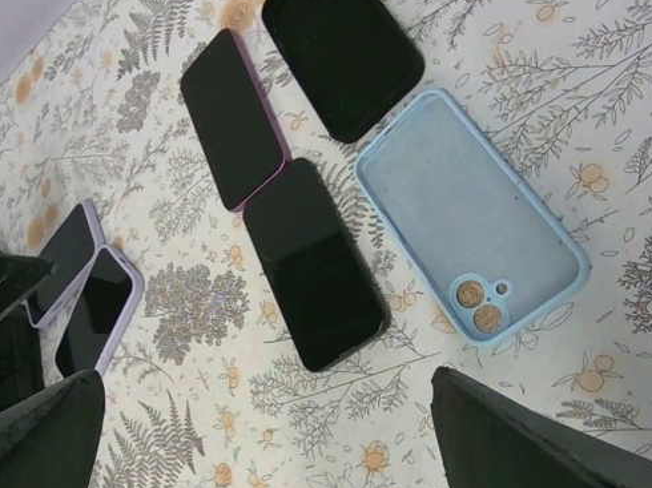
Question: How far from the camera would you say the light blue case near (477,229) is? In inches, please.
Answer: Approximately 13.0 inches

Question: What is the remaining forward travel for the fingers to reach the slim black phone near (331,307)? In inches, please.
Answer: Approximately 6.6 inches

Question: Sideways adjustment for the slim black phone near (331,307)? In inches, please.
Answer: Right: 1.7 inches

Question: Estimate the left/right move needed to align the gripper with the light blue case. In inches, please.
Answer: Right: 4.7 inches

